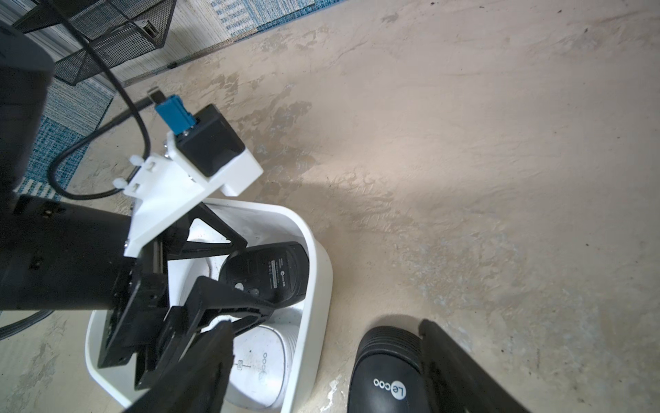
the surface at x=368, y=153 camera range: 25.5 cm
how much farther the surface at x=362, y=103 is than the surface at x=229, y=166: 12.6 cm
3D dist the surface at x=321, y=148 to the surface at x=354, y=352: 20.2 cm
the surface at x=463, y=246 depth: 18.9 cm
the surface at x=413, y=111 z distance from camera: 25.0 cm
